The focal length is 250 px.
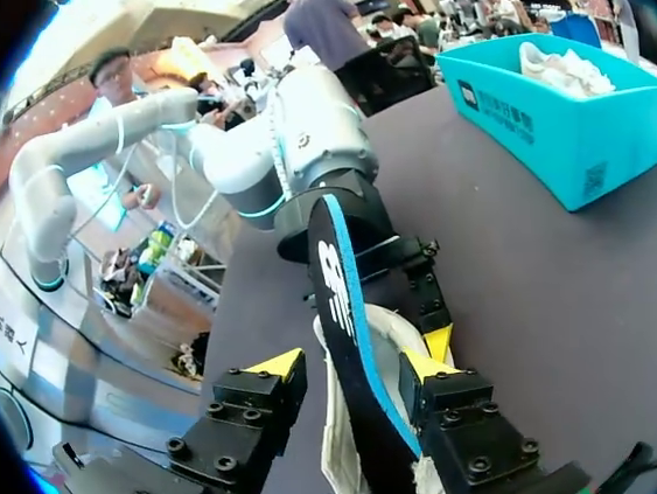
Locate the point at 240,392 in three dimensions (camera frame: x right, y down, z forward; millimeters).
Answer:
(-32, 50, 71)

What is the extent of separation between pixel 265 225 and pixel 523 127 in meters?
0.393

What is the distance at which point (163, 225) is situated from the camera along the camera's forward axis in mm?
1737

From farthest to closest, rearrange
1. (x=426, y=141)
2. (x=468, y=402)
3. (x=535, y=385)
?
(x=426, y=141)
(x=535, y=385)
(x=468, y=402)

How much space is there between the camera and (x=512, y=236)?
0.708 feet

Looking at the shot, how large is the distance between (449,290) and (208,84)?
2850 mm

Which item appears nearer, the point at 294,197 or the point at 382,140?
the point at 294,197

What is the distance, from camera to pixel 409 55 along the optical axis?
3.564ft

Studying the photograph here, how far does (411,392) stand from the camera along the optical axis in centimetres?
8.6

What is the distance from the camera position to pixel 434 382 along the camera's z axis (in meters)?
0.073

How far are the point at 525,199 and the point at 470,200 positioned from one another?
3.00 inches

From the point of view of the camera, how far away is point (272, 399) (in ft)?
0.229

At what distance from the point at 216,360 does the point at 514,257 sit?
49.9cm

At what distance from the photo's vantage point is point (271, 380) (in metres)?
0.079

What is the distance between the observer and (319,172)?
22.1cm

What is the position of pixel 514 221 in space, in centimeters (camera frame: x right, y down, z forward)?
(21.2, -3.3, 22.4)

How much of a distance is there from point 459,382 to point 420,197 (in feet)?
1.007

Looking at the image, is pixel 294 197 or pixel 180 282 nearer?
pixel 294 197

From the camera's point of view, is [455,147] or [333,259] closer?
[333,259]

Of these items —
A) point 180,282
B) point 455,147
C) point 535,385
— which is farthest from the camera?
point 180,282

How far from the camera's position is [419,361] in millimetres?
93

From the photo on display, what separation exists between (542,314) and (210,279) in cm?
215.9

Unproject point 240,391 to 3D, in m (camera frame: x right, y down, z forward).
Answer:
(-0.032, 0.049, 0.071)
